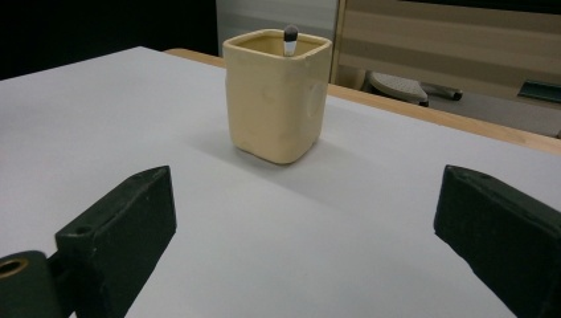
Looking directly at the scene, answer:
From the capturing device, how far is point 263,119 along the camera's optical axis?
10.20 inches

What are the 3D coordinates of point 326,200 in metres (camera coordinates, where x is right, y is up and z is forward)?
(0.040, -0.036, 0.250)

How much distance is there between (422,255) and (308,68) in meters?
0.167

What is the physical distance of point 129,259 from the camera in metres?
0.066

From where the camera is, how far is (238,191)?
0.843ft

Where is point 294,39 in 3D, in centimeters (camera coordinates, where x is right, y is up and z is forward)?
(1.0, 8.7, 20.8)

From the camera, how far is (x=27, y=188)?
0.252 metres

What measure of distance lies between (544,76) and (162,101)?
4.477 ft

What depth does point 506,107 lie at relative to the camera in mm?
1824

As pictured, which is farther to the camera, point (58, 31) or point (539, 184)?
point (58, 31)

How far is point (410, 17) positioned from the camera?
1.219 meters

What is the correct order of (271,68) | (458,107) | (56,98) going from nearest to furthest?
1. (271,68)
2. (56,98)
3. (458,107)

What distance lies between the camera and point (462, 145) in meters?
0.331

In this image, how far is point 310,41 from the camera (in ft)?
0.925

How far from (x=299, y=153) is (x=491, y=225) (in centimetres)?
22.1

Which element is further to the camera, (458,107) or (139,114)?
(458,107)

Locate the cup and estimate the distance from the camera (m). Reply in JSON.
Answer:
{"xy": [277, 97], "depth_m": 0.240}

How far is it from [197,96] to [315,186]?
0.251 m
